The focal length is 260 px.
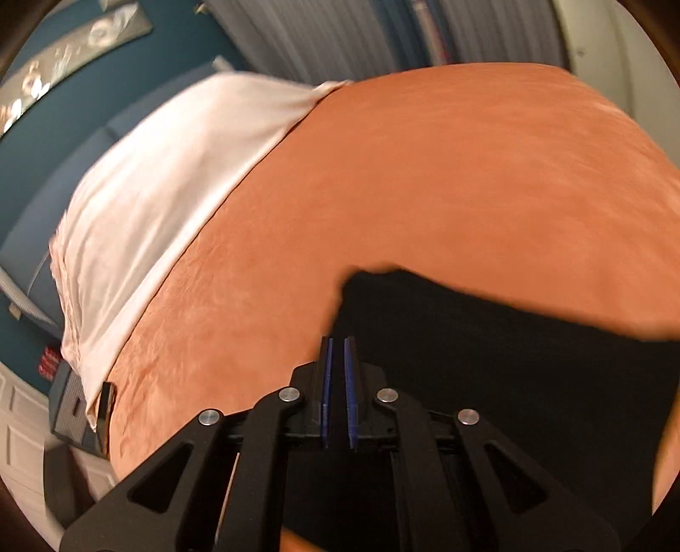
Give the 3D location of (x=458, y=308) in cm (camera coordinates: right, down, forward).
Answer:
(6.9, 1.8, 13.9)

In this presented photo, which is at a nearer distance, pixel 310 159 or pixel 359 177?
pixel 359 177

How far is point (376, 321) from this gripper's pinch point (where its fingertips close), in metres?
0.039

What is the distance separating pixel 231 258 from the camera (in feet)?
1.235

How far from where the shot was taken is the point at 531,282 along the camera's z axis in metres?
0.166

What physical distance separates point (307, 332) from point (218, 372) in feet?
0.363

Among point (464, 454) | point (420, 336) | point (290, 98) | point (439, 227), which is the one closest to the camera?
point (464, 454)

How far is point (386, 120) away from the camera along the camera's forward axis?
0.496m

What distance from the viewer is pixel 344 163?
421 mm

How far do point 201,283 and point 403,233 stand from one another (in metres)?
0.309

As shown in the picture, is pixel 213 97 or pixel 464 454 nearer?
pixel 464 454

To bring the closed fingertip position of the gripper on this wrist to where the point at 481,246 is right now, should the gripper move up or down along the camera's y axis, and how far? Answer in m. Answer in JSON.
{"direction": "up", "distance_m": 0.063}

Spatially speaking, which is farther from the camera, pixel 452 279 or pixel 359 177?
pixel 359 177

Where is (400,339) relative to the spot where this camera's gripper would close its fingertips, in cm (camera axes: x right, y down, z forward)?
(3.4, -0.1, 1.5)

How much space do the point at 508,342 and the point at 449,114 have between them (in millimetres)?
475

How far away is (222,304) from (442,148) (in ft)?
1.241

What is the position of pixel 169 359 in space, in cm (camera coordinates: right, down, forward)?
(-22.9, 11.2, 29.0)

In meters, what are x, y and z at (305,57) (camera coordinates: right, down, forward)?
(-0.236, -1.588, 1.394)

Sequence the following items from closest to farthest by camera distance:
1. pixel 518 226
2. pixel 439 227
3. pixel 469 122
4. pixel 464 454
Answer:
pixel 464 454, pixel 518 226, pixel 439 227, pixel 469 122

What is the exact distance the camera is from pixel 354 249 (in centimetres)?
27.4

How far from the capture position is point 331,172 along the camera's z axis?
41.8 cm

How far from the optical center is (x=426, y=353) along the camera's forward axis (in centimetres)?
13.1

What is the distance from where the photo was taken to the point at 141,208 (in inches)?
19.41

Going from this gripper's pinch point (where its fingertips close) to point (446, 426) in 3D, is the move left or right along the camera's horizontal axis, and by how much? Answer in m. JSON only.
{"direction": "right", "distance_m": 0.027}

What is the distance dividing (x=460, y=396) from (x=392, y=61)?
6.101ft

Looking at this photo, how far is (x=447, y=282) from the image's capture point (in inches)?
7.94

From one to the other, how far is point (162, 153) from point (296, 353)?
0.669 metres
